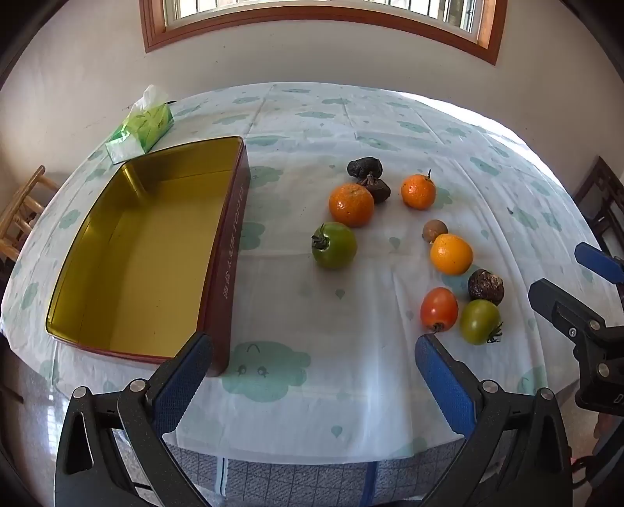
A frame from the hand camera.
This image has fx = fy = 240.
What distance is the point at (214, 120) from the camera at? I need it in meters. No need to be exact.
0.38
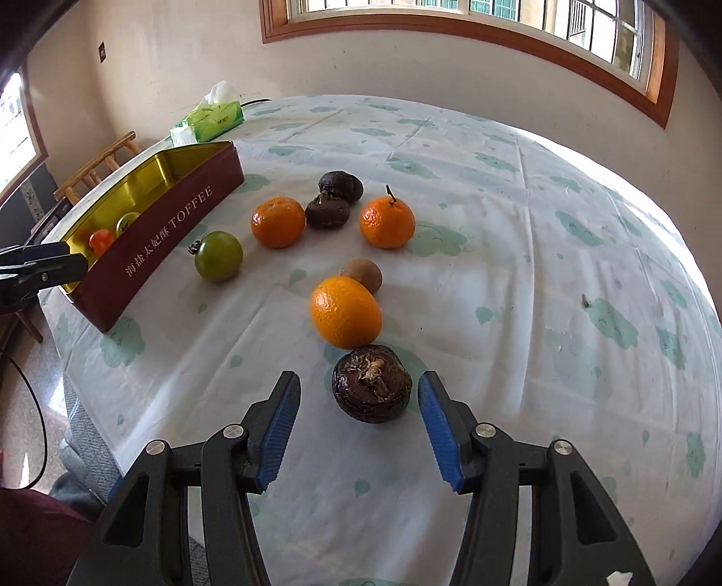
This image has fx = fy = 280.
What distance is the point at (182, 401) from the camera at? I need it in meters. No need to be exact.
0.13
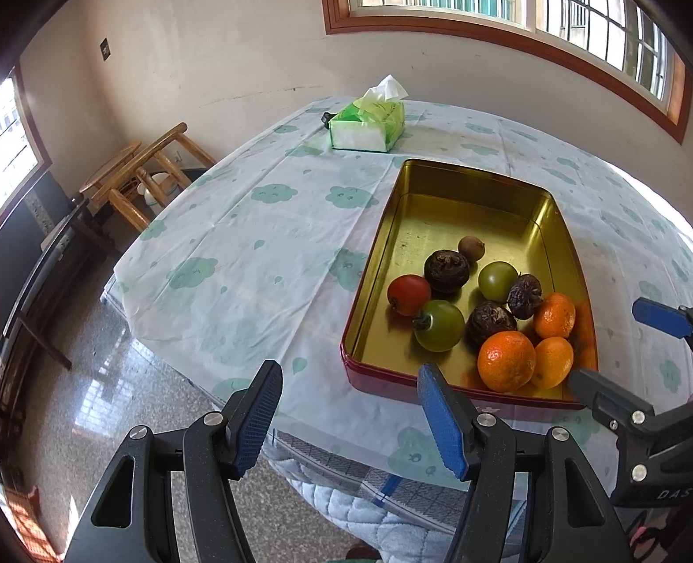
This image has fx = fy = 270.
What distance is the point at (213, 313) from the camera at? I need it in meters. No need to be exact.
0.23
